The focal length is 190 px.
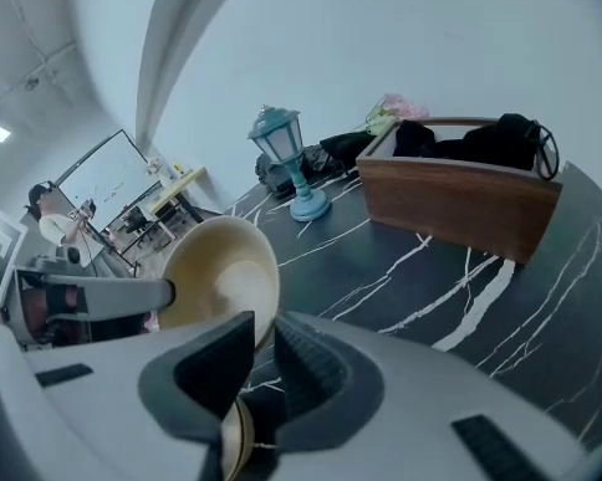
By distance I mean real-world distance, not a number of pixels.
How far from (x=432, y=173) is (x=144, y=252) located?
369.8 centimetres

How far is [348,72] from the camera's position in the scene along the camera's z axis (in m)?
0.394

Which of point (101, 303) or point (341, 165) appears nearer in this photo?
point (101, 303)

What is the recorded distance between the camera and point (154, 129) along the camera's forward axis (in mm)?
1382

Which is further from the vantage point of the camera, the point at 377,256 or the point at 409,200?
the point at 377,256

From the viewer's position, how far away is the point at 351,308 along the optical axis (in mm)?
195

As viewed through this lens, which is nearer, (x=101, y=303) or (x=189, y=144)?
(x=101, y=303)

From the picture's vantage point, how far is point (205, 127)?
928 mm

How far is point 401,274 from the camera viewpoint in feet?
0.651

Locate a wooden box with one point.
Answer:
[463,199]

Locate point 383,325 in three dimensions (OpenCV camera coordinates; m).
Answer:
(0.080, 0.080, 0.171)

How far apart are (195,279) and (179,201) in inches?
70.62

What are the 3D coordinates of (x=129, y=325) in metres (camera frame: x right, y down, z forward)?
(-0.139, 0.077, 0.112)

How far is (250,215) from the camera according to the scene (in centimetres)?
41.8

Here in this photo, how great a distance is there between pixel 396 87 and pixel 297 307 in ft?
1.765

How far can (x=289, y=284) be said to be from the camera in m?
0.246

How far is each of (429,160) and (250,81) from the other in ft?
2.389

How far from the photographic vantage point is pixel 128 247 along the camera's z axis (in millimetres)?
2396
